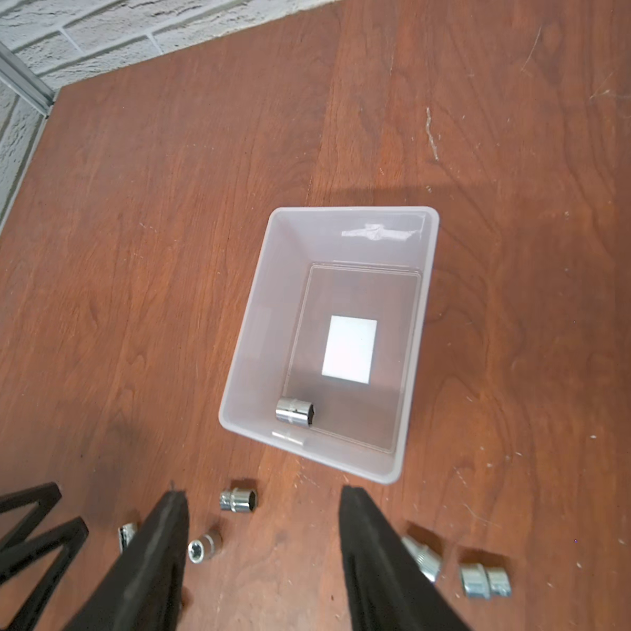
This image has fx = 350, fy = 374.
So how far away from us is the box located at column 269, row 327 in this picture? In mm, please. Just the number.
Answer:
263
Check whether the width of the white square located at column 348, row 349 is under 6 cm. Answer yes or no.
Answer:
yes
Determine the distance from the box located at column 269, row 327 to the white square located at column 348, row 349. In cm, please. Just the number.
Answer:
6.4
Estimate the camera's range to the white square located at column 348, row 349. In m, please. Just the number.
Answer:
0.273
